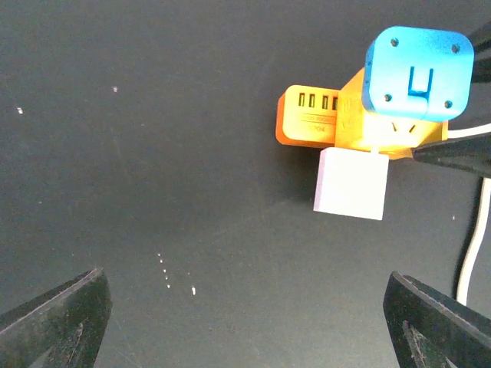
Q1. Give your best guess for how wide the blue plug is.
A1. roughly 2.6 in

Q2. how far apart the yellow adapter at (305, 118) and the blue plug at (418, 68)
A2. roughly 3.6 in

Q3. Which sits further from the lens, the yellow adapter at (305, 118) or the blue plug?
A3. The yellow adapter is further.

